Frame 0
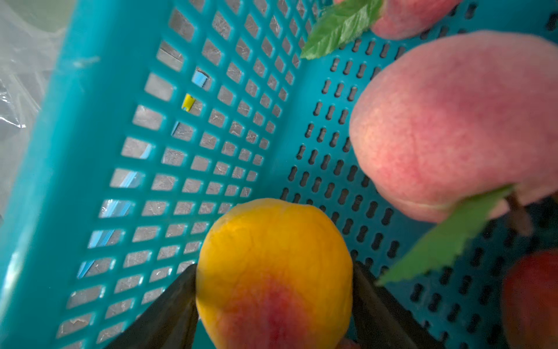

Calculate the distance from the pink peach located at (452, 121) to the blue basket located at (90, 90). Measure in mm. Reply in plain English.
Somewhere around 103 mm.
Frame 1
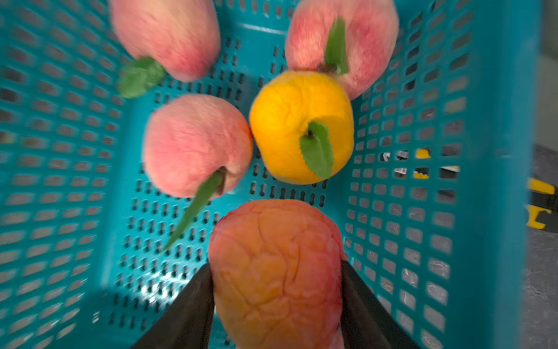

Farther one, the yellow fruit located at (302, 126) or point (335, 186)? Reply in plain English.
Point (335, 186) lies farther out.
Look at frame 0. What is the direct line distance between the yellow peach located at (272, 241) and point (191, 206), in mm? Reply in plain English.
It's about 50 mm.
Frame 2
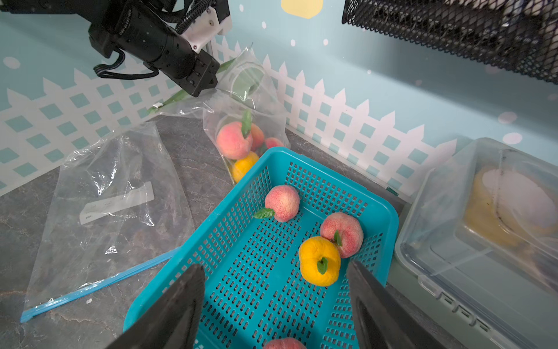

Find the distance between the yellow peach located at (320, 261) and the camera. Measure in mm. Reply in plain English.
It's 324 mm away.
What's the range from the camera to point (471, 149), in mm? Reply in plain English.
I'd estimate 314 mm.
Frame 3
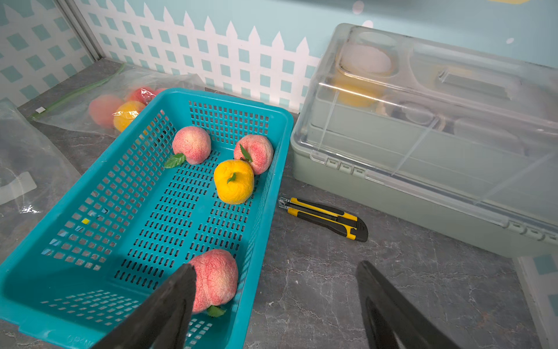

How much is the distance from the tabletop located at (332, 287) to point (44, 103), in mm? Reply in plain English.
About 781 mm, straight-line.
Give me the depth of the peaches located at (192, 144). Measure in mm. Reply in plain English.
Roughly 368 mm from the viewpoint.
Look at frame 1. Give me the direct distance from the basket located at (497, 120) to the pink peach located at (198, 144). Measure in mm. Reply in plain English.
I get 141 mm.
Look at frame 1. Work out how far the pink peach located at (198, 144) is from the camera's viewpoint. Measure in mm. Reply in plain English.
The pink peach located at (198, 144) sits about 111 mm away.
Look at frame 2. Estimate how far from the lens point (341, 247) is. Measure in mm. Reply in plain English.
Approximately 351 mm.
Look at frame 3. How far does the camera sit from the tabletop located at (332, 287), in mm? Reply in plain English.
I'd estimate 303 mm.
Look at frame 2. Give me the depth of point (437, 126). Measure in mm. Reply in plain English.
Approximately 397 mm.
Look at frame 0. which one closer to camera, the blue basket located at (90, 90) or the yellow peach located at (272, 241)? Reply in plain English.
The blue basket is the nearer one.
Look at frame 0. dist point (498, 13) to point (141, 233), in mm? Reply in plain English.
It comes to 212 mm.
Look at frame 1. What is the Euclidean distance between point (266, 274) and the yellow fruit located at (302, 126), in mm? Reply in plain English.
I get 80 mm.
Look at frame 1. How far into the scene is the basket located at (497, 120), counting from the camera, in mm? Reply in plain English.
83 mm from the camera.
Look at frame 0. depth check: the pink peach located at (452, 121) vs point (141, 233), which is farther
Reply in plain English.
Point (141, 233) sits farther back.
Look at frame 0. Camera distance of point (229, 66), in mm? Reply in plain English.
About 92 mm from the camera.
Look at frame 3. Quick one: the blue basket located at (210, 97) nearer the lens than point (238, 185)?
No.
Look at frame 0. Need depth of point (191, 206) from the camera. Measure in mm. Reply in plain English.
The depth is 102 mm.
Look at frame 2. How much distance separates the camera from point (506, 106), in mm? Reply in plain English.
It's 324 mm away.
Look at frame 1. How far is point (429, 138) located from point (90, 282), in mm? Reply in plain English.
I get 264 mm.
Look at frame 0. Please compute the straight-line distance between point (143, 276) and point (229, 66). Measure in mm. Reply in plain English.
My estimate is 98 mm.
